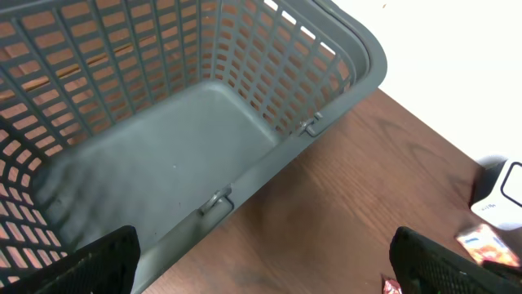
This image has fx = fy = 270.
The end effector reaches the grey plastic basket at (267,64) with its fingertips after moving 0.6 cm right, 0.3 cm up and 36.9 cm forward.
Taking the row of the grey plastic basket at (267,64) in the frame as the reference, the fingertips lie below it.
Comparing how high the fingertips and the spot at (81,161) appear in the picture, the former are lower.
